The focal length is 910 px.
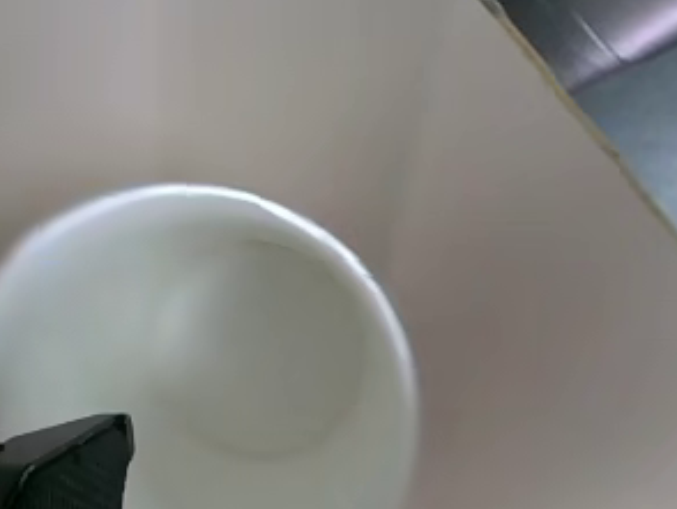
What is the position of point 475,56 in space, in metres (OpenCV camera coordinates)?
(0.033, -0.048, 0.231)

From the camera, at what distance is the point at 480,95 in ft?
0.759

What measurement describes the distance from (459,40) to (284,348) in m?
0.087

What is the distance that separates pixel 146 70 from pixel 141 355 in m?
0.070

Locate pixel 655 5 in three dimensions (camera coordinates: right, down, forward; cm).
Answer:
(13.4, -10.4, 40.0)

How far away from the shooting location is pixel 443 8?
23.0 centimetres

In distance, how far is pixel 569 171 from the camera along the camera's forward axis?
0.233 m

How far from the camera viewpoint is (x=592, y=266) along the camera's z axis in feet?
0.767

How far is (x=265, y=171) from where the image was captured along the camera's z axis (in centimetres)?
23.1

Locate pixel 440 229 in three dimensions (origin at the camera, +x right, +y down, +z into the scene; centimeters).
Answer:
(2.6, -0.6, 23.2)

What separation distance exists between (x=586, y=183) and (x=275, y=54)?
0.084m

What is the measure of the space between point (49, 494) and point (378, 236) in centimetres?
16.2

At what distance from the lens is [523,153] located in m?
0.232

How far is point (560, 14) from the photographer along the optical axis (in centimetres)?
42.8

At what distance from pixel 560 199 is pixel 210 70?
0.304 feet

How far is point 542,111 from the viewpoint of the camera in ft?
0.762

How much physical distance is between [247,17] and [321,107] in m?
0.028

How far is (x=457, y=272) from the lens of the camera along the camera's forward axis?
0.764 ft
